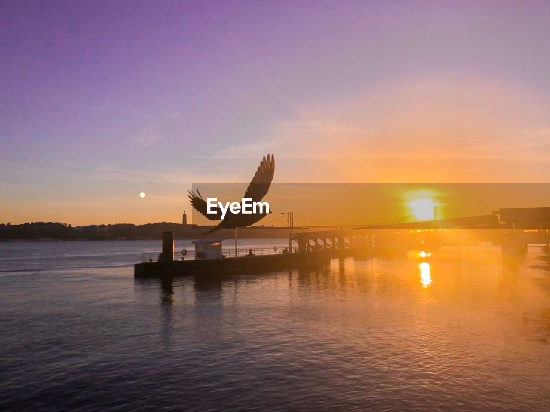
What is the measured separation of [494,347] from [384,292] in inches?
1106

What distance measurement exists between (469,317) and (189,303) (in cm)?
2826

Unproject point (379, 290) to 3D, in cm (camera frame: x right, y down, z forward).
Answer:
(1456, 1177, 5825)

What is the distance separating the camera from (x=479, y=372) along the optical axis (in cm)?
2264

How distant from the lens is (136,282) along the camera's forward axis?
6779 centimetres

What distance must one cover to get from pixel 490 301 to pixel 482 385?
29.4 meters

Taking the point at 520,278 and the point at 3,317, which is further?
the point at 520,278

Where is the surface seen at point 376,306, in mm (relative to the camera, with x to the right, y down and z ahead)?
(10777, 10711, 44408)

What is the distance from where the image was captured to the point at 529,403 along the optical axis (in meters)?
18.4

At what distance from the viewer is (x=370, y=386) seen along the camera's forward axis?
20.8 m

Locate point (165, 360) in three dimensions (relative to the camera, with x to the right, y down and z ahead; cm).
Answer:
(-663, 936, 2524)

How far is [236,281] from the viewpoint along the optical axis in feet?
219

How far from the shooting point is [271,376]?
22.3 metres

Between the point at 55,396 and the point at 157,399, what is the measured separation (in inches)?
196

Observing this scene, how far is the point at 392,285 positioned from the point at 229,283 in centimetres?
2495

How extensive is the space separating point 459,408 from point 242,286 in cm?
4473

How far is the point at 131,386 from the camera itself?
2101 cm

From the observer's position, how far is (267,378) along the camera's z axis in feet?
72.3

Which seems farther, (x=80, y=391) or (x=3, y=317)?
(x=3, y=317)

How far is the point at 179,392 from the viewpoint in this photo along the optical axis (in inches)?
798

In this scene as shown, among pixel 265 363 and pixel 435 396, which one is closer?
pixel 435 396

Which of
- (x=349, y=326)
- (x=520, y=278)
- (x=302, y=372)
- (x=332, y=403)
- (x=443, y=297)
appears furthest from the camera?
(x=520, y=278)

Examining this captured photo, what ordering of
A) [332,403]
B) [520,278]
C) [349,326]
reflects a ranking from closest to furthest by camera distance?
1. [332,403]
2. [349,326]
3. [520,278]
